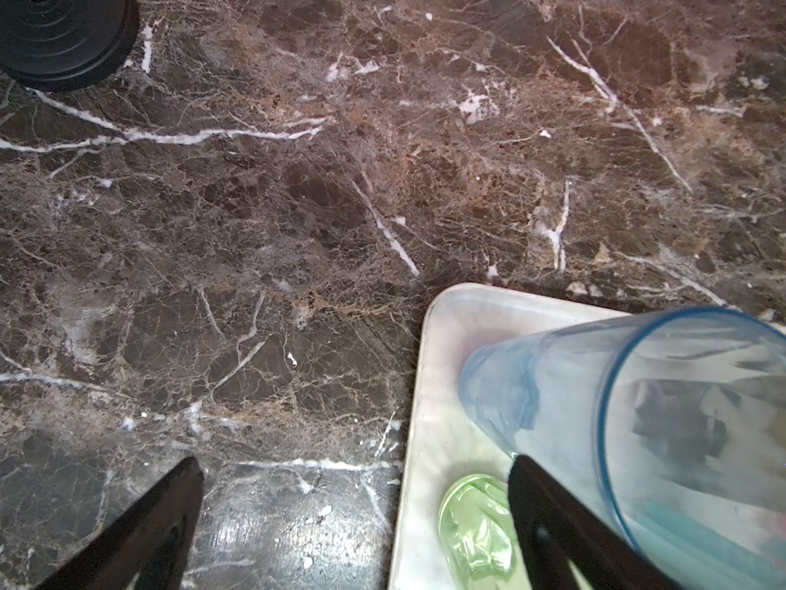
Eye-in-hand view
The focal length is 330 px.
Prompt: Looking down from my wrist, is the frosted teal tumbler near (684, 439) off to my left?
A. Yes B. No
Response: B

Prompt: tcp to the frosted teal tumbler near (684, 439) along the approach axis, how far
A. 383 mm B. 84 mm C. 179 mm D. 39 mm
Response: D

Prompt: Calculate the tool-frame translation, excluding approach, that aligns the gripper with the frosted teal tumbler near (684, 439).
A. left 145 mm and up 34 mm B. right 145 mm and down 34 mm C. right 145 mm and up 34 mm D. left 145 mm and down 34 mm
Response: B

